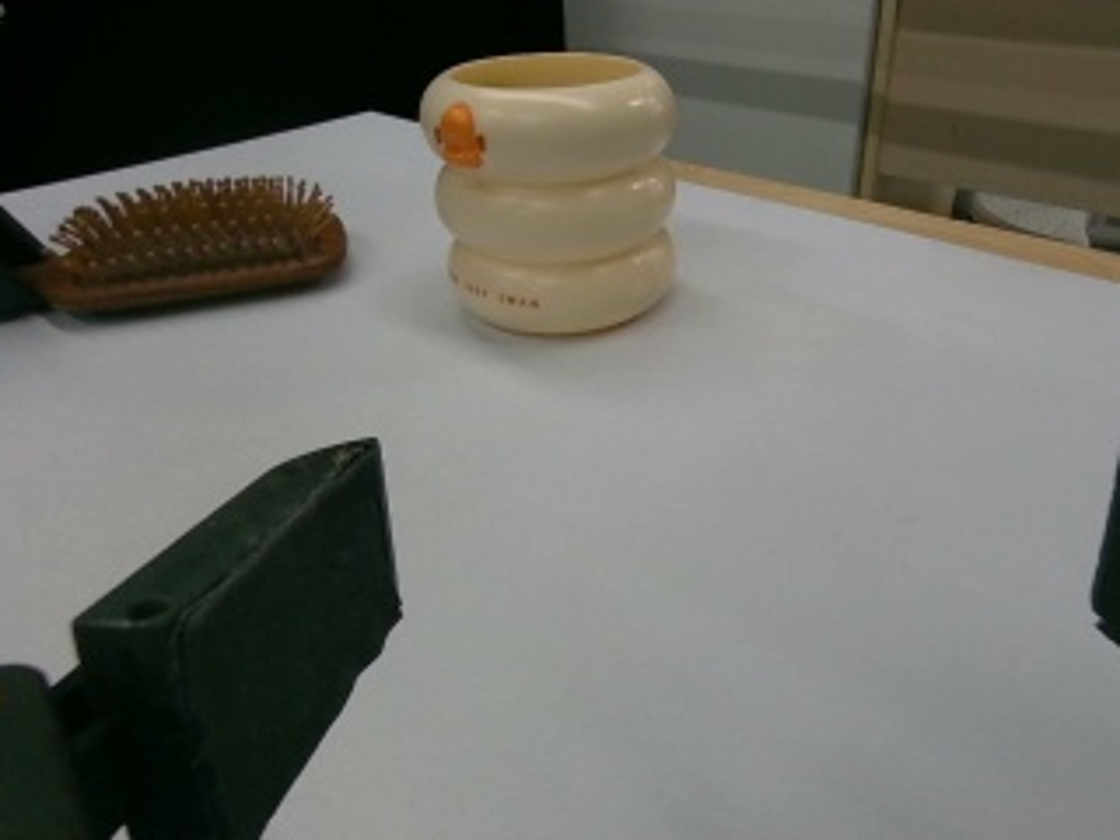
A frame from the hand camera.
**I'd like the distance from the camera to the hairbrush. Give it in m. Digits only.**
0.356

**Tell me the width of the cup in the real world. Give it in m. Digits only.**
0.097

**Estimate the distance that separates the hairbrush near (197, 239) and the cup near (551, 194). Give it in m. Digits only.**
0.189

